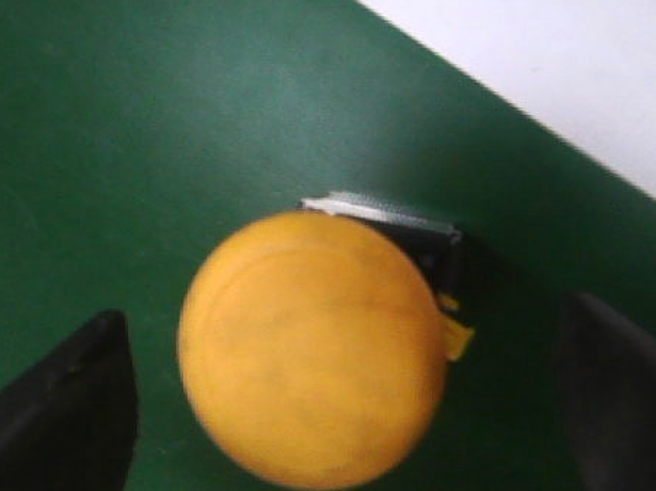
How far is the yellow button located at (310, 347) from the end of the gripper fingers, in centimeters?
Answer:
1.7
